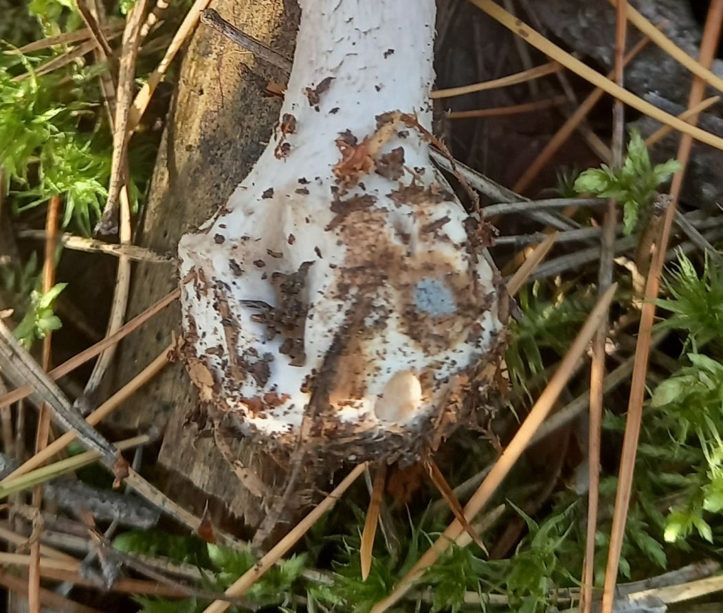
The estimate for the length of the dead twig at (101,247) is 1.8 centimetres.
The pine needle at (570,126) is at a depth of 12.8 centimetres.
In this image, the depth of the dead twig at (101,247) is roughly 12.6 centimetres.
